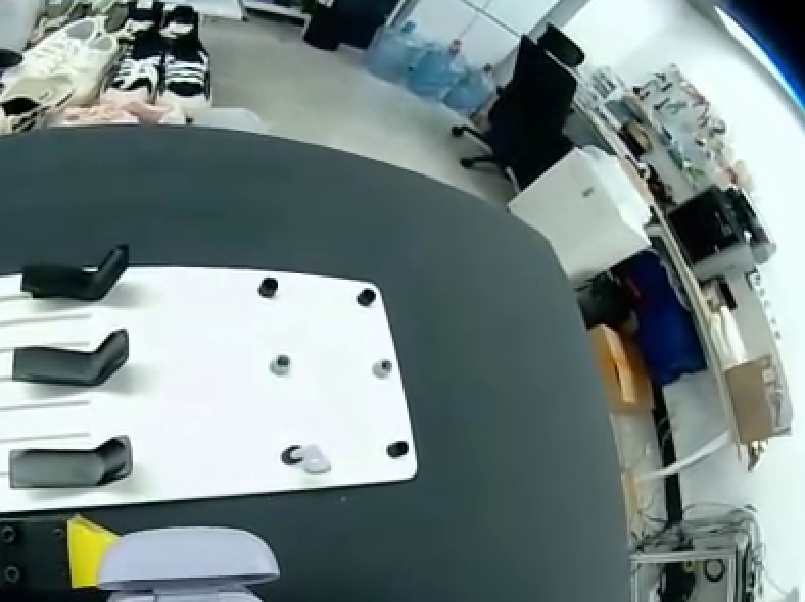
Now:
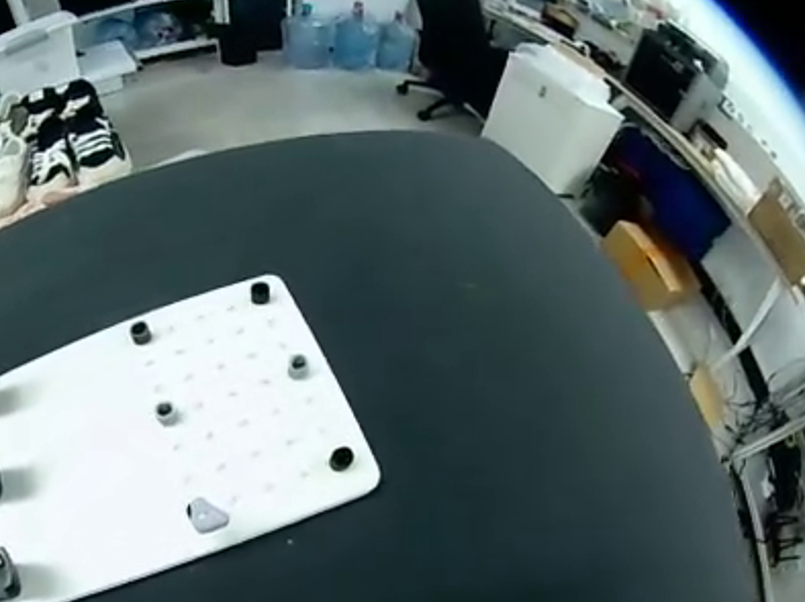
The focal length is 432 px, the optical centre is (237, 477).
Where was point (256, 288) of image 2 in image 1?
[365, 292]
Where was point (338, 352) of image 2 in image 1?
[409, 366]
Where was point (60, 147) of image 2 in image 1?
[153, 63]
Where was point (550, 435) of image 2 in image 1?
[524, 483]
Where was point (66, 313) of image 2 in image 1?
[191, 235]
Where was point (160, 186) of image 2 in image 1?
[291, 159]
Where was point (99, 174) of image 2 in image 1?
[185, 105]
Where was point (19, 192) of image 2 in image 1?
[95, 88]
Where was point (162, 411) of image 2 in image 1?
[280, 362]
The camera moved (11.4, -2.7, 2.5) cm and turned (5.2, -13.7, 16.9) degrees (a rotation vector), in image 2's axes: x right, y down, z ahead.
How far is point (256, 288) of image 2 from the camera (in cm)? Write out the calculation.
Match in image 1: (365, 292)
Lens distortion: too large to triangulate
Estimated depth ~ 25.5 cm
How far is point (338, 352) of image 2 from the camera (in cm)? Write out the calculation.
Match in image 1: (409, 366)
Lens distortion: too large to triangulate
Estimated depth ~ 26.0 cm
